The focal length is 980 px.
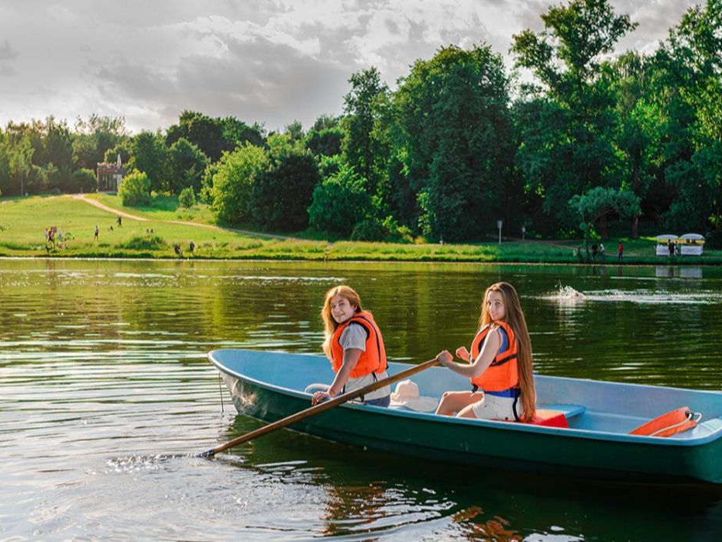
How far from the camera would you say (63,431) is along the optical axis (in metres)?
11.3

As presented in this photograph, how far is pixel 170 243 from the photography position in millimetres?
67505

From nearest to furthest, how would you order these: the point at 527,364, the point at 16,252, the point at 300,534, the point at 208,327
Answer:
the point at 300,534, the point at 527,364, the point at 208,327, the point at 16,252

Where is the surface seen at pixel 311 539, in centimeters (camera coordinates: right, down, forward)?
(-39, 209, 768)

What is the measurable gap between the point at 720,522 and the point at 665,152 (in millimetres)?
62695

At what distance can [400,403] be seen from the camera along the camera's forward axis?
36.5ft

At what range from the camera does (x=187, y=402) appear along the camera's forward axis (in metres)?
13.1

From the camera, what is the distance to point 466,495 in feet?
29.6

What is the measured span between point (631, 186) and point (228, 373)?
6584 cm

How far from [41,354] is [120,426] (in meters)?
6.95

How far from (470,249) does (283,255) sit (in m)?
12.0

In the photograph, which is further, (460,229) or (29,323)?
(460,229)

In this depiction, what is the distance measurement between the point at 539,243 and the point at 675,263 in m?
14.9

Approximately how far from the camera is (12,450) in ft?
34.2

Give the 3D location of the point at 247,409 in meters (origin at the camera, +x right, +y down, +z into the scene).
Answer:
(-1.34, 1.63, 11.61)

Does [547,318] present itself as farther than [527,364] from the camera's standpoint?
Yes

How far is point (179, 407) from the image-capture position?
499 inches

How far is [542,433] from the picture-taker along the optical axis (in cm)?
869

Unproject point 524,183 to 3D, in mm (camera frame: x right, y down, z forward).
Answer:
(12766, -6851, 76826)

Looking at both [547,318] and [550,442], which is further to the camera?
[547,318]

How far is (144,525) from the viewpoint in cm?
799

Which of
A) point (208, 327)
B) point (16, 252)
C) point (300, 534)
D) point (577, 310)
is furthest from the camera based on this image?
point (16, 252)

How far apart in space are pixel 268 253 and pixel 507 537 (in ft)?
188
